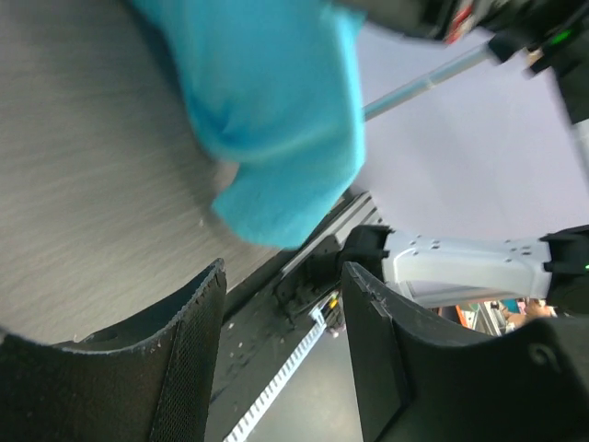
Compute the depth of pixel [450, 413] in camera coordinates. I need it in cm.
Pixel [450, 413] sits about 5.8 cm away.
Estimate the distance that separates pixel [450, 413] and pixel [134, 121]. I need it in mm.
Approximately 466 mm.
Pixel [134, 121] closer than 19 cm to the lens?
nope
